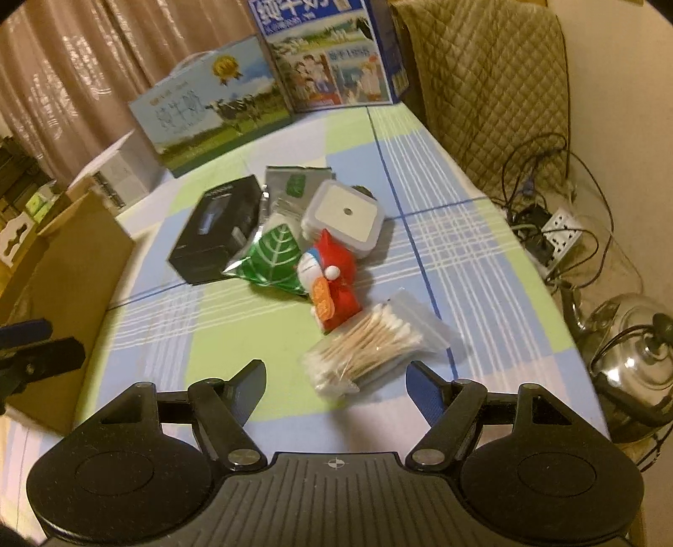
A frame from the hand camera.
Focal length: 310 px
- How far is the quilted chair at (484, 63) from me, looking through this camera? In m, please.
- about 0.472 m
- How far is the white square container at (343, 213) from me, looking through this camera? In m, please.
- about 0.266 m
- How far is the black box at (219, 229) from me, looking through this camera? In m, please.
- about 0.307 m
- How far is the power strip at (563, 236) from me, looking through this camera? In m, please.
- about 0.508 m
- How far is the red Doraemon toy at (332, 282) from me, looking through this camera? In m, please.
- about 0.223 m
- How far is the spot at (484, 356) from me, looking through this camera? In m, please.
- about 0.194 m
